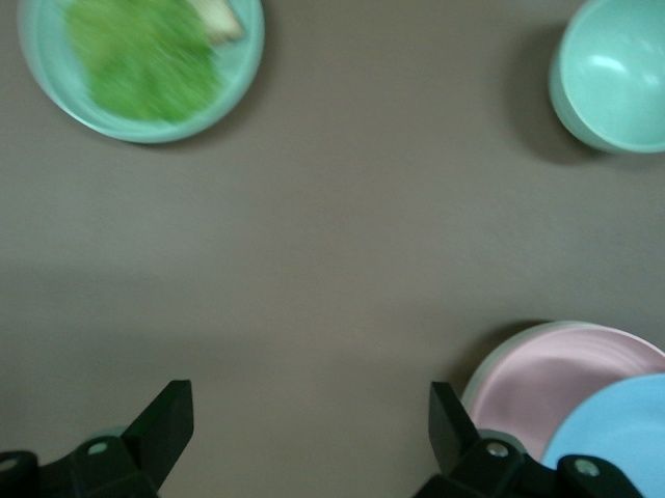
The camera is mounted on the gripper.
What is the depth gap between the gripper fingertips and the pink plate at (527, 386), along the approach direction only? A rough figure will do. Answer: 17 cm ahead.
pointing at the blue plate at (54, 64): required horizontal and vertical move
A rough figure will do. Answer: Just 23 cm to the left and 21 cm up.
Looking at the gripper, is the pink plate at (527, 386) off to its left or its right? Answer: I'd say right.
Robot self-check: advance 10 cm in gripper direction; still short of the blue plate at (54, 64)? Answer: Yes
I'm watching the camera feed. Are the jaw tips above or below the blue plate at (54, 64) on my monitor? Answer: In the picture, the jaw tips are below the blue plate at (54, 64).
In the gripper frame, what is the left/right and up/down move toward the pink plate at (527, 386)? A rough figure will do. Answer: To center the pink plate at (527, 386) on the tool axis, the gripper moves 17 cm to the right and 7 cm down.
